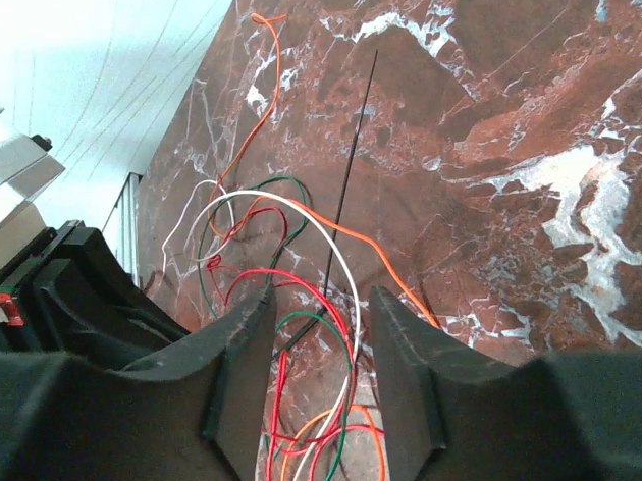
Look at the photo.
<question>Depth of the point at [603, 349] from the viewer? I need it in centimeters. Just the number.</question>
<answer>12.7</answer>
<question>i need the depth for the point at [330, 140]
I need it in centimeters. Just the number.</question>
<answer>26.6</answer>
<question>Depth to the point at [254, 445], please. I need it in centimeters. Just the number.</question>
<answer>9.9</answer>
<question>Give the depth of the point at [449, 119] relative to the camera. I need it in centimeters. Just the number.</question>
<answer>19.6</answer>
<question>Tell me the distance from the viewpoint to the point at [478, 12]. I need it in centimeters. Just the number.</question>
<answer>19.8</answer>
